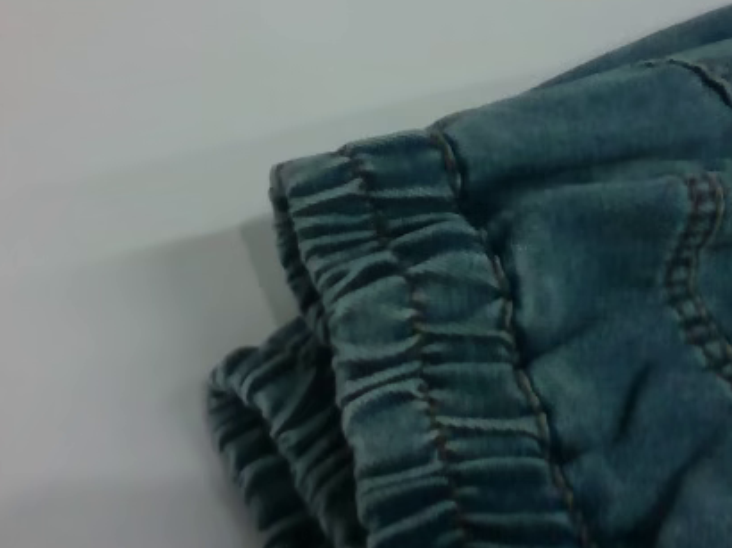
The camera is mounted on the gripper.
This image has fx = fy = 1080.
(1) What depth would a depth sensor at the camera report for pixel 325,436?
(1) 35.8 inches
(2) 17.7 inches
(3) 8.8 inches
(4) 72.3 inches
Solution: 3
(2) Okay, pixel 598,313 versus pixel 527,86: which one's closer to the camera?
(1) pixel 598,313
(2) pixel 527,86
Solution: 1
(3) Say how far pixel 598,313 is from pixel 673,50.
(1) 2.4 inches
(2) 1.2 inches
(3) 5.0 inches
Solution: 3
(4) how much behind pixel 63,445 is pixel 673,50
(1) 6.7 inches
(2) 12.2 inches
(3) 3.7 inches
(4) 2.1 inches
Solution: 3
